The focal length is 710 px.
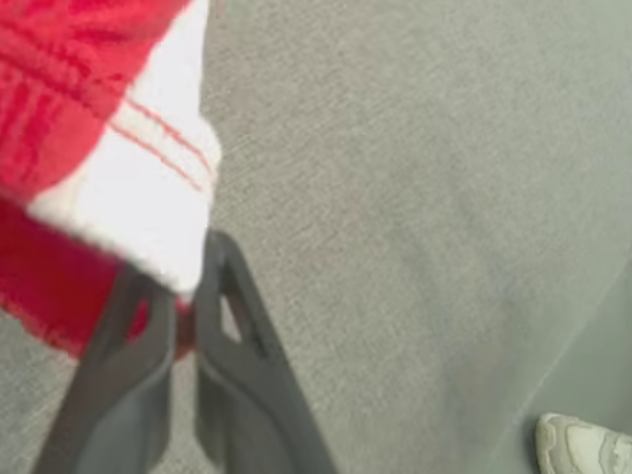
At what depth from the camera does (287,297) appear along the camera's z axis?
0.23m

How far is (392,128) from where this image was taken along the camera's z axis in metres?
0.29

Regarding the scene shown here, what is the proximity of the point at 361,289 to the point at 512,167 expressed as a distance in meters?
0.13

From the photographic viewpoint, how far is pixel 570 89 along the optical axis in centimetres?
41.4

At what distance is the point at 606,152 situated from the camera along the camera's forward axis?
42.1 centimetres

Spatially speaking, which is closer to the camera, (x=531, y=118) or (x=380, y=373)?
(x=380, y=373)

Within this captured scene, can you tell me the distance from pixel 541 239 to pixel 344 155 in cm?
12.6

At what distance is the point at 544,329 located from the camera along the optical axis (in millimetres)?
331

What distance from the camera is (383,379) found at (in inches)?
9.98

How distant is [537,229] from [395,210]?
98 mm

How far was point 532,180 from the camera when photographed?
35.9 cm

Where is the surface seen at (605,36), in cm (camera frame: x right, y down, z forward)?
(17.1, -12.1, 46.7)

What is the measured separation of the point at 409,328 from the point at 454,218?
59mm

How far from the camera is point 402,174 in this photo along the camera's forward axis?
0.29m

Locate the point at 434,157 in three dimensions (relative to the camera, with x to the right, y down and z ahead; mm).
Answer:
(47, -33, 307)

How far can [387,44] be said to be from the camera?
307 millimetres

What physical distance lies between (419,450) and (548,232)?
143 mm

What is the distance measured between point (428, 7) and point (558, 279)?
13.6 centimetres

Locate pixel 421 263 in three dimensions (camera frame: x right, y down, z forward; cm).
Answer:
(3.8, 1.0, 28.4)

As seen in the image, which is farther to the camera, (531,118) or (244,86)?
(531,118)
